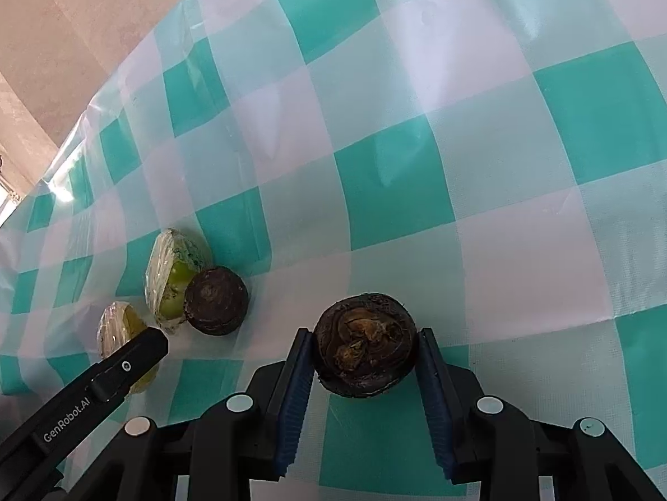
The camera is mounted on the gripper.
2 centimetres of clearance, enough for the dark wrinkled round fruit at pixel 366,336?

no

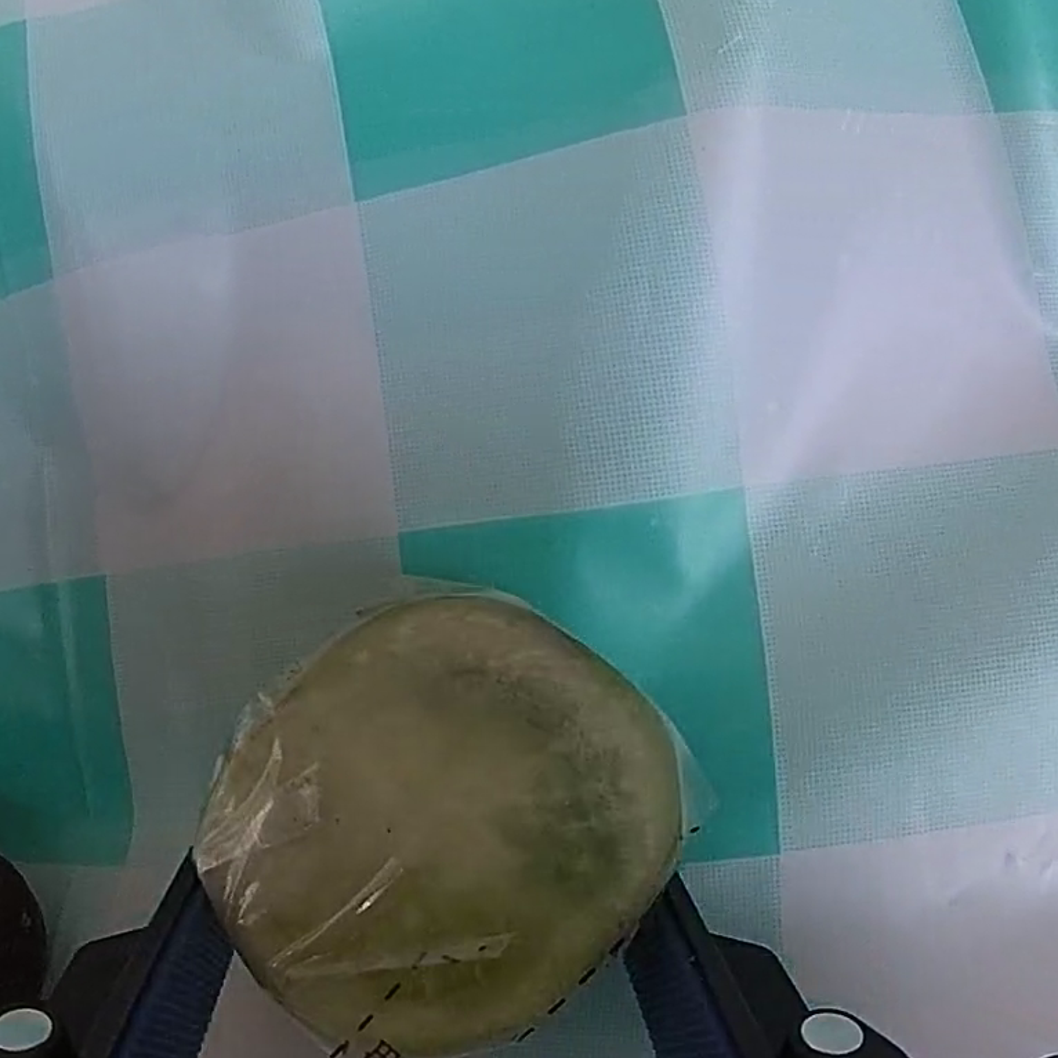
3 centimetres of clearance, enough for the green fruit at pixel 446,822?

no

